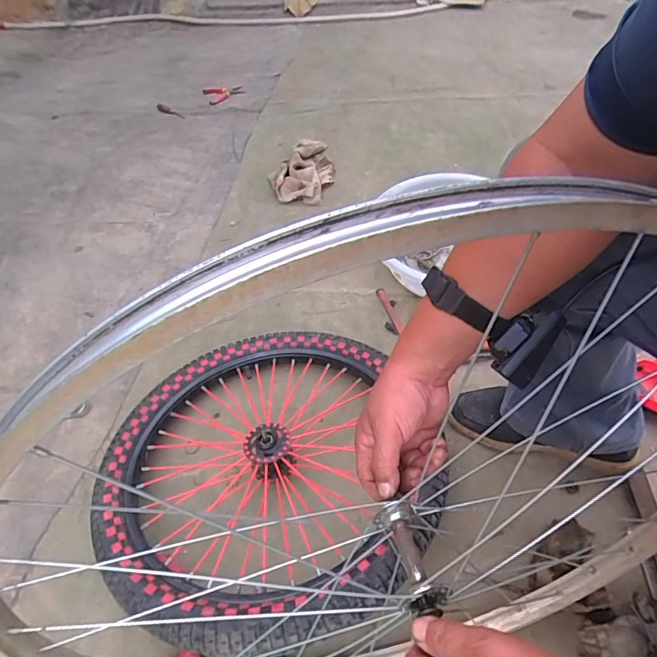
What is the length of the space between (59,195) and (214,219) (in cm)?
48.6

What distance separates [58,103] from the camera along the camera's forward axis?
1.704 m

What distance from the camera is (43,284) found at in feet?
3.524

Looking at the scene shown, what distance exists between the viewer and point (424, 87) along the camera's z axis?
4.629 feet

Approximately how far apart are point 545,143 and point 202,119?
4.622ft

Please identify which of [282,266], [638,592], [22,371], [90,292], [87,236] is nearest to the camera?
[282,266]

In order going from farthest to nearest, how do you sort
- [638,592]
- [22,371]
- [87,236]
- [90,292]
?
[87,236] > [90,292] > [22,371] > [638,592]

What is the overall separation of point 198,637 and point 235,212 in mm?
925

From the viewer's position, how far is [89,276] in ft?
3.536

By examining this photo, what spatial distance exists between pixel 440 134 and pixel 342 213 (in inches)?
48.61

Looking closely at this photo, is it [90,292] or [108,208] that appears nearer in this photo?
[90,292]

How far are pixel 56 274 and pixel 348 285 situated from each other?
70.4cm

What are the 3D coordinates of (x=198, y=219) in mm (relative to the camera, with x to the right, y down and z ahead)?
(-331, -277, 1170)

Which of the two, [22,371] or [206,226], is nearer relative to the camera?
[22,371]

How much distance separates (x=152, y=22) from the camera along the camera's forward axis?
7.066 ft

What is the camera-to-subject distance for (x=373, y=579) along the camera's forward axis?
50.5 cm

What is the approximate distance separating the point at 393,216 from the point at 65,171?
147.5cm

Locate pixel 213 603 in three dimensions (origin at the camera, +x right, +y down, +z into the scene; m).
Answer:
(-0.127, 0.306, 0.512)

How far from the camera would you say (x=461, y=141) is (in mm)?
1256

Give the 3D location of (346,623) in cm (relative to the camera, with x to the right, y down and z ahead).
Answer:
(1.9, 31.0, 48.2)

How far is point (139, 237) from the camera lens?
45.24 inches

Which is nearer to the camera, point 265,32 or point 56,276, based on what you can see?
point 56,276

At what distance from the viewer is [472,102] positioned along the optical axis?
134.9 cm
